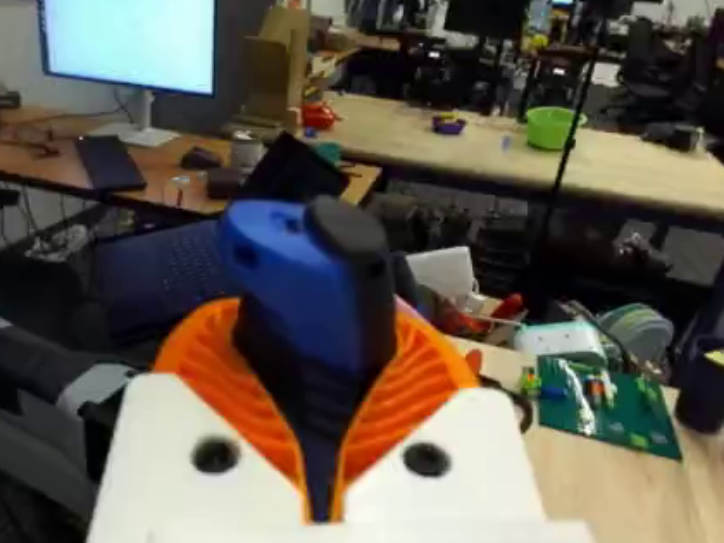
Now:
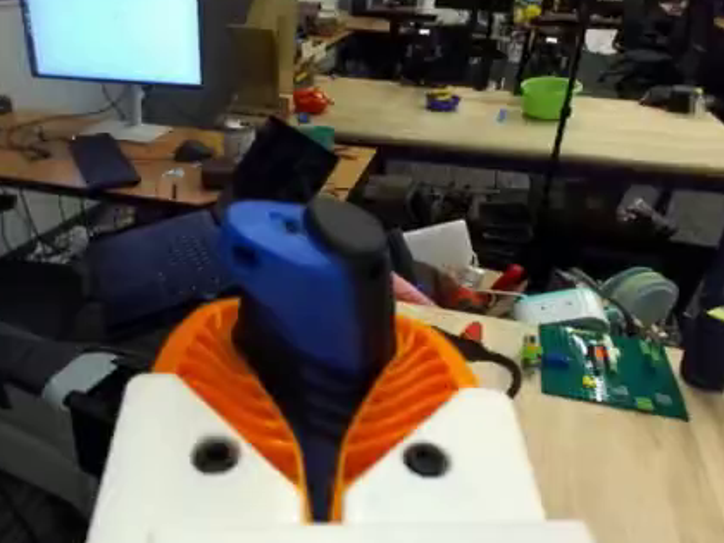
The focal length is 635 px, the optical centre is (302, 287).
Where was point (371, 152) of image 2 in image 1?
[375, 171]
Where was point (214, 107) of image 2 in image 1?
[222, 116]
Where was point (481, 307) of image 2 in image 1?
[480, 335]
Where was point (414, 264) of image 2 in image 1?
[415, 287]
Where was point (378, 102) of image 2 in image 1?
[384, 121]
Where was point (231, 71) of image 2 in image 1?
[243, 81]
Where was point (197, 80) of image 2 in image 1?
[208, 88]
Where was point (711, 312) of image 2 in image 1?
[708, 355]
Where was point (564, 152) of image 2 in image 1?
[565, 183]
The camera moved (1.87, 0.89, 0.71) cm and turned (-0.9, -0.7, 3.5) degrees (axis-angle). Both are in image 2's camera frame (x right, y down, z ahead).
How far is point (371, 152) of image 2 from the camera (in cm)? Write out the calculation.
Match in image 1: (375, 171)
Lens distortion: small
With the camera's turn undone = (375, 171) rotated by (0.9, 0.7, -3.5) degrees = (376, 156)
Parallax in x = 376 - 371 = 5 px, too small to triangulate
Estimated depth ~ 196.5 cm
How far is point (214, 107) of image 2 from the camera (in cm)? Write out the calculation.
Match in image 1: (222, 116)
Lens distortion: small
With the camera's turn undone = (222, 116) rotated by (0.9, 0.7, -3.5) degrees = (219, 111)
Parallax in x = 219 - 214 = 5 px, too small to triangulate
Estimated depth ~ 219.7 cm
